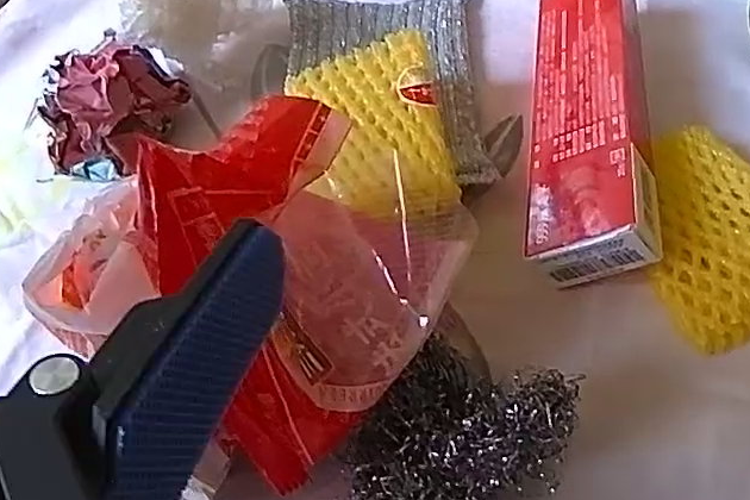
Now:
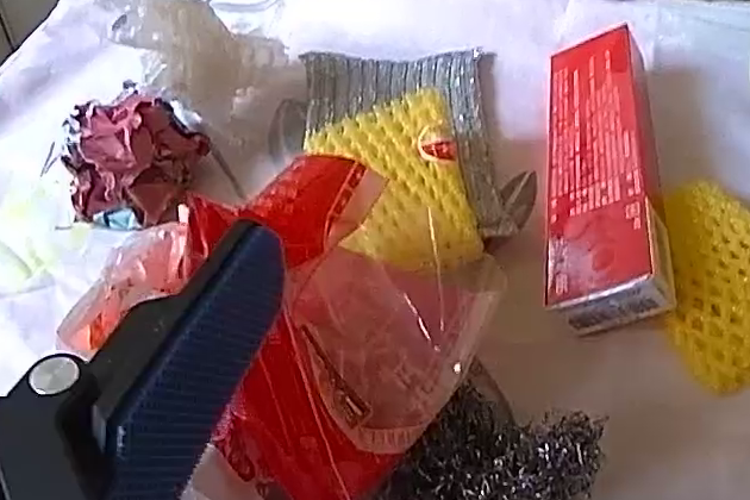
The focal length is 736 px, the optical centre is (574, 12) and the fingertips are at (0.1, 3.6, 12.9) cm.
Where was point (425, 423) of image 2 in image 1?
[390, 379]
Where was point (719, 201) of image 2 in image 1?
[711, 148]
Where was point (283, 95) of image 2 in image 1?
[267, 40]
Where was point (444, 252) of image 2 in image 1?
[419, 199]
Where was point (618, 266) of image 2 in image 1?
[601, 215]
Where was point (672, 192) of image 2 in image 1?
[661, 138]
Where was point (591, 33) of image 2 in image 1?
out of view
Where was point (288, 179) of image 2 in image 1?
[250, 121]
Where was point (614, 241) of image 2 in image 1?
[598, 188]
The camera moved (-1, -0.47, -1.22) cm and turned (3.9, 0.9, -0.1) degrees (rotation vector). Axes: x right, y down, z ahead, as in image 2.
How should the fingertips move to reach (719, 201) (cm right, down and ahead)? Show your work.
Same point in image 1: (711, 148)
Lens distortion: too large to triangulate
Depth ~ 27.0 cm
Right of the camera ~ 5.5 cm
Down from the camera ~ 7.2 cm
From the fingertips = (right, down, depth) - fingertips = (5.5, 7.2, 27.0) - (0.1, 3.6, 12.9) = (5.4, 3.6, 14.1) cm
Is that point where the fingertips would close? no
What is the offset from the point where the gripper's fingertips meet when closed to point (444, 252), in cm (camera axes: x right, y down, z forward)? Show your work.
Same point in image 1: (419, 199)
Lens distortion: small
With the camera's turn undone = (419, 199) rotated by (-3.9, -0.9, 0.1) degrees = (403, 254)
Parallax in x = 403 - 444 = -41 px
Pixels from centre = 403 - 574 = -171 px
Depth = (focal length * move right - pixels from centre * move ahead) / parallax = (736 * (-1) - (-171) * (-1.22)) / (-41) = (-736 - 208.62) / (-41) = -944.62 / (-41) = 23.0 cm
Right of the camera ~ -4.3 cm
Down from the camera ~ 7.9 cm
From the fingertips = (right, down, depth) - fingertips = (-4.3, 7.9, 23.0) - (0.1, 3.6, 12.9) = (-4.4, 4.3, 10.1) cm
Is that point where the fingertips would close? no
